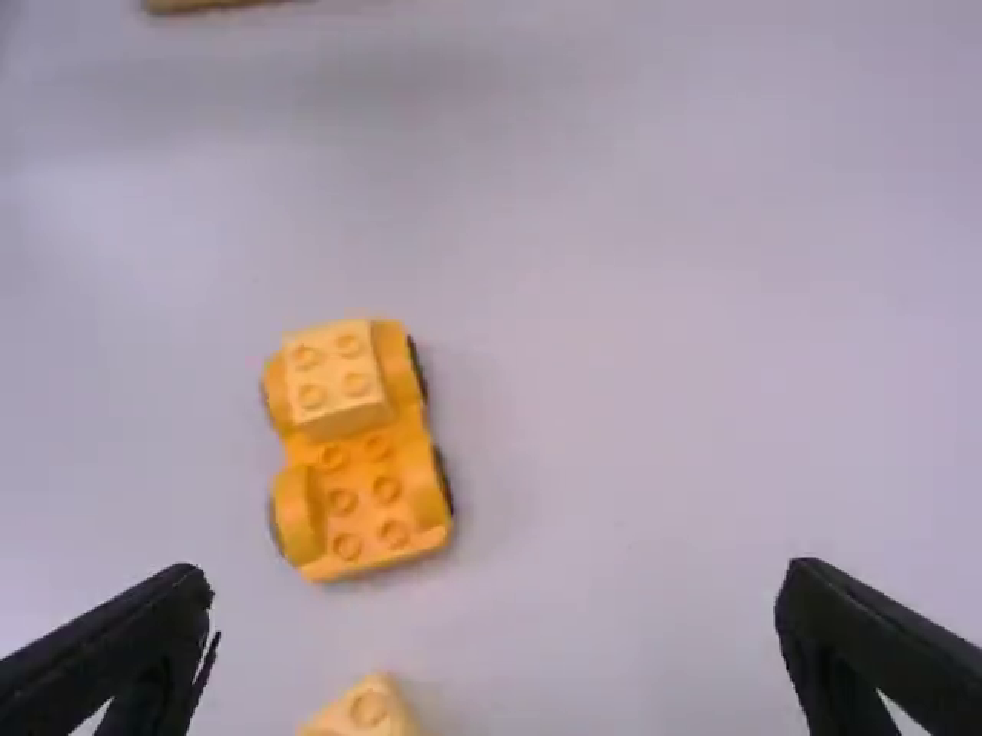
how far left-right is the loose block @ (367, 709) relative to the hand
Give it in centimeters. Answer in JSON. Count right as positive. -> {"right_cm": -3.8}
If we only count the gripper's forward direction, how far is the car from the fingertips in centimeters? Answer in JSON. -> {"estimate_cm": 9.9}
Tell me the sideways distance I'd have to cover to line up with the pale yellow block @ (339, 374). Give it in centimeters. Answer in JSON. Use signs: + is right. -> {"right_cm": -5.4}
